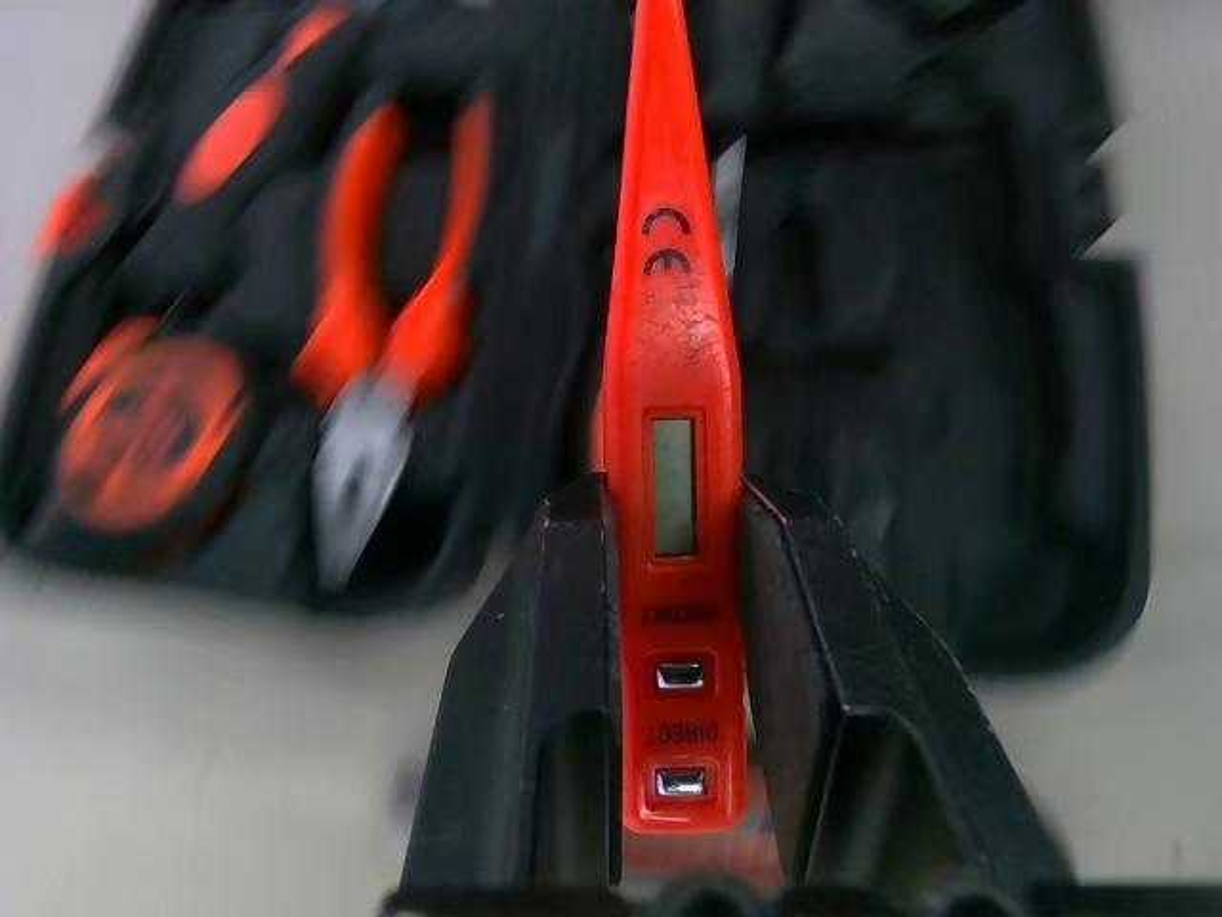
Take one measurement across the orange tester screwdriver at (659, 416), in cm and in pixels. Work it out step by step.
Physical size ≈ 1.7 cm
Edge pixels: (600, 417), (739, 415)
Size in the image = √((739 - 600)² + (417 - 415)²) = 139 px
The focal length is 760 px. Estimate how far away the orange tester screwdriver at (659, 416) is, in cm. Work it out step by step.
Distance from the camera = focal length × physical size / size in the image = 760 × 1.7 / 139 = 9.3 cm
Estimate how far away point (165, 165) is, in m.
0.22
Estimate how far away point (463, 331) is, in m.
0.19
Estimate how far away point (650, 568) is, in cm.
9.1
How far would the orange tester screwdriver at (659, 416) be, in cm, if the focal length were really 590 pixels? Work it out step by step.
Distance from the camera = focal length × physical size / size in the image = 590 × 1.7 / 139 = 7.2 cm
